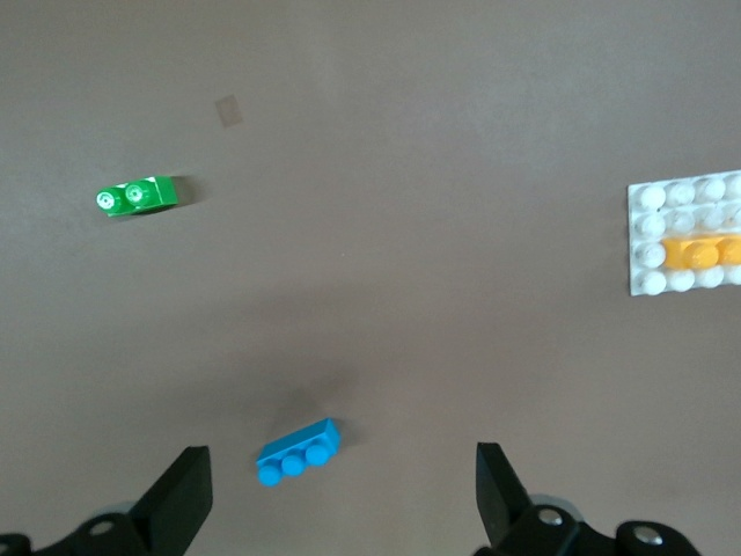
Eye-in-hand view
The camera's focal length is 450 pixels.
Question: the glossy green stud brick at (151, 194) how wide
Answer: 3.4 centimeters

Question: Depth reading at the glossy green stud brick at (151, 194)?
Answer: 46.7 centimeters

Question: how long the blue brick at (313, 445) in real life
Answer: 10.3 centimeters

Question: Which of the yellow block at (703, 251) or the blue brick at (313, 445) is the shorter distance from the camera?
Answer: the yellow block

